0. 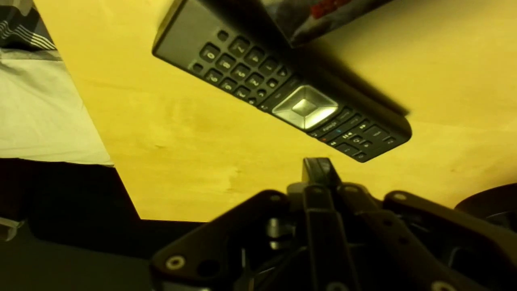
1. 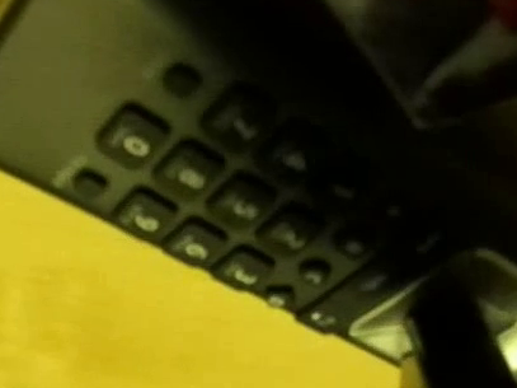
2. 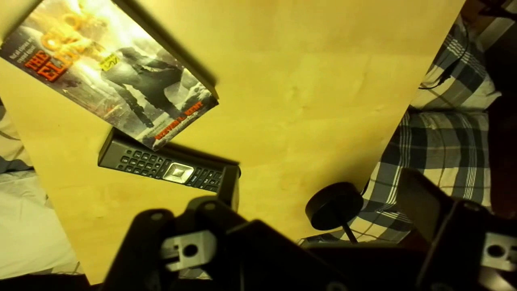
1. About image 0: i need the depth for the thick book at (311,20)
roughly 5.5 inches
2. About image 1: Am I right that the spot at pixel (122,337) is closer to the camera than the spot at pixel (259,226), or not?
no
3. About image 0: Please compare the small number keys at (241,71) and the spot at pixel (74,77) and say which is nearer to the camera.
the small number keys at (241,71)
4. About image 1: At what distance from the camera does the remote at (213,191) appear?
roughly 6.0 inches
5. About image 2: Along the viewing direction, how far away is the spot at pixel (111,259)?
roughly 20.6 inches
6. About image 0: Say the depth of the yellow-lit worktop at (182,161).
roughly 11.7 inches
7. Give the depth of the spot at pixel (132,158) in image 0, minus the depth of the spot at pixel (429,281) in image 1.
4.9 inches
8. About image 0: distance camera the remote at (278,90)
roughly 7.2 inches
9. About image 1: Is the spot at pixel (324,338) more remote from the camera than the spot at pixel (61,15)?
yes
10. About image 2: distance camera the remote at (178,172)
roughly 16.1 inches
